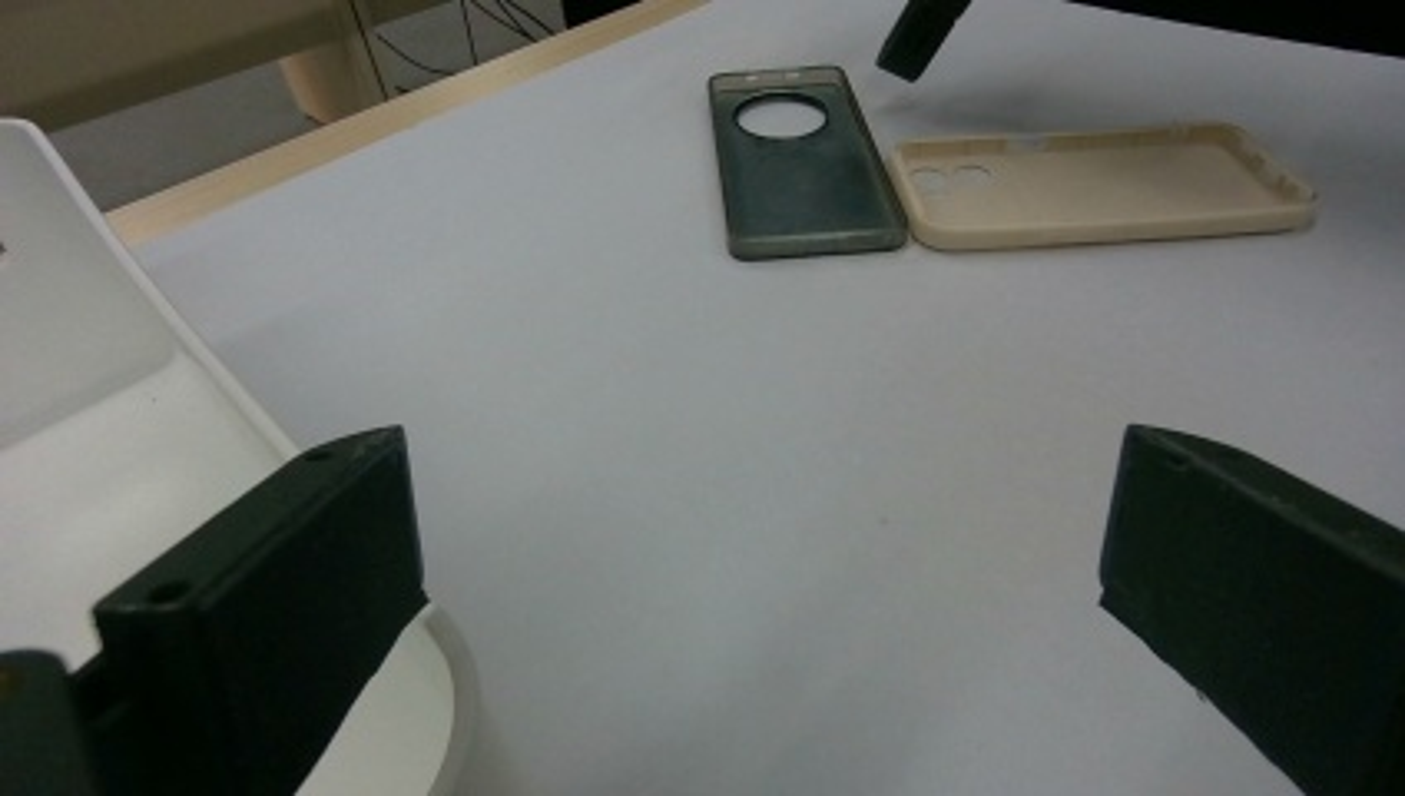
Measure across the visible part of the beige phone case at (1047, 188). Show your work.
Physical span ≈ 17.8 cm
Endpoints: (901, 198), (1292, 174)
Span in pixels = √((1292 − 901)² + (198 − 174)²) = 392 px
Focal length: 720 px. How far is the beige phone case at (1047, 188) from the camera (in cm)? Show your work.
Depth = focal length × physical span / span in pixels = 720 × 17.8 / 392 = 32.7 cm
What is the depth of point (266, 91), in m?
2.144
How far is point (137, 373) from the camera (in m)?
0.272
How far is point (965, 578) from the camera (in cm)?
20.3
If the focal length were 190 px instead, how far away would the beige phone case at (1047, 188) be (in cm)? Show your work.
Depth = focal length × physical span / span in pixels = 190 × 17.8 / 392 = 8.6 cm
